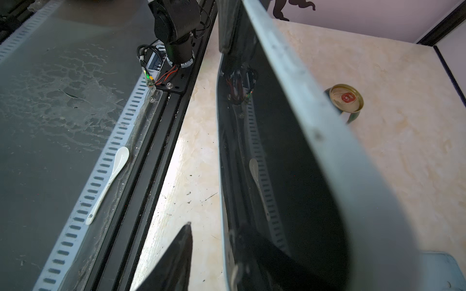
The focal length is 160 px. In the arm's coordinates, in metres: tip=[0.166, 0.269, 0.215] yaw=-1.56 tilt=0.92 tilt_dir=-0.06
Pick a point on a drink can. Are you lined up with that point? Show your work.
Drink can: pixel (346, 99)
Going straight down, the gripper lands at: (224, 231)
Error right in the picture ≈ 0.208 m
Error up in the picture ≈ 0.171 m
Picture right, in the arm's axes = (cos(yaw), sin(yaw)) = (cos(-1.56), sin(-1.56)) = (0.011, -1.000)
Picture up, in the arm's axes = (-sin(yaw), cos(yaw)) = (1.000, 0.011)
Move = error right × picture right + error up × picture up = 0.208 × (0.011, -1.000) + 0.171 × (1.000, 0.011) = (0.173, -0.206) m
New position = tip + move = (0.166, 0.269) + (0.173, -0.206) = (0.339, 0.063) m
Length of the move = √(0.173² + (-0.206)²) = 0.269 m
Lined up (within 0.02 m)? 0.269 ≥ 0.02, so no
